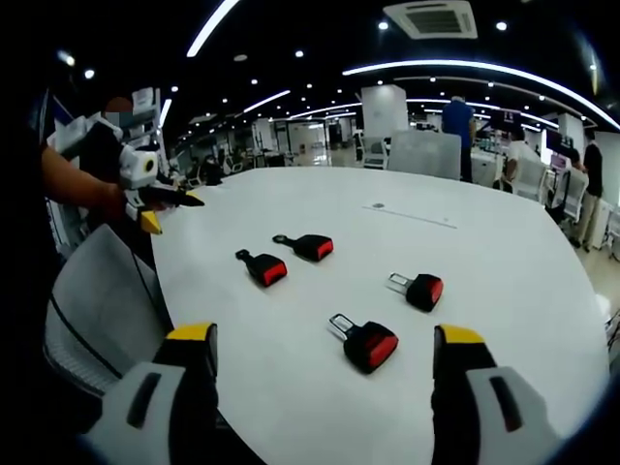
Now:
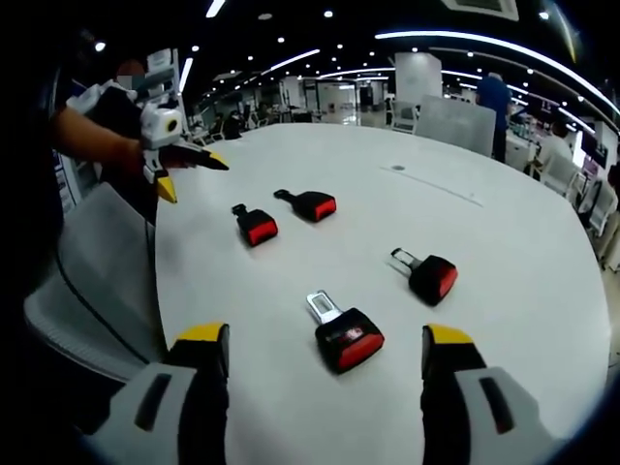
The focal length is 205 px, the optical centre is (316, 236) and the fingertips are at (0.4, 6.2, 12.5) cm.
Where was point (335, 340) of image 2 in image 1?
[361, 346]
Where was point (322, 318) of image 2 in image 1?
[344, 335]
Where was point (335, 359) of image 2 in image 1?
[364, 362]
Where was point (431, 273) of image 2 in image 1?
[422, 288]
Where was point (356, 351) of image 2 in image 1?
[380, 351]
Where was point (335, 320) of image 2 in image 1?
[357, 332]
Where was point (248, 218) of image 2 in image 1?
[256, 262]
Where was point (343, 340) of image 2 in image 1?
[368, 344]
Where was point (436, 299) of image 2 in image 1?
[430, 307]
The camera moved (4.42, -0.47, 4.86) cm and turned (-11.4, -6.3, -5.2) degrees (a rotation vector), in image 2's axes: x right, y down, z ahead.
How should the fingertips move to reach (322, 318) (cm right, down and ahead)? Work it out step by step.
In image 1: (344, 335)
Lens distortion: small
Corrected for the turn = (344, 335) rotated by (11.4, 6.3, 5.2) degrees = (358, 293)
Parallax in x = 358 - 322 = 36 px
Pixels from centre = 358 - 316 = 42 px
Depth = (focal length * move right - pixels from centre * move ahead) / parallax = (205 * 4.42 - 42 * 4.86) / 36 = (906.1 - 204.12) / 36 = 701.98 / 36 = 19.5 cm
Right of the camera: about 0.5 cm
Down from the camera: about 8.3 cm
From the fingertips = (right, down, depth) - fingertips = (0.5, 8.3, 19.5) - (0.4, 6.2, 12.5) = (0.1, 2.1, 7.0) cm
If I closed now, would that point be between the fingertips? no
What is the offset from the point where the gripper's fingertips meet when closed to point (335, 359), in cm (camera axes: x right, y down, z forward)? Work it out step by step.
In image 1: (364, 362)
Lens distortion: too large to triangulate
Depth: about 14.2 cm
Right of the camera: about 1.5 cm
Down from the camera: about 9.9 cm
From the fingertips = (right, down, depth) - fingertips = (1.5, 9.9, 14.2) - (0.4, 6.2, 12.5) = (1.1, 3.7, 1.7) cm
If I closed now, would that point be between the fingertips? no
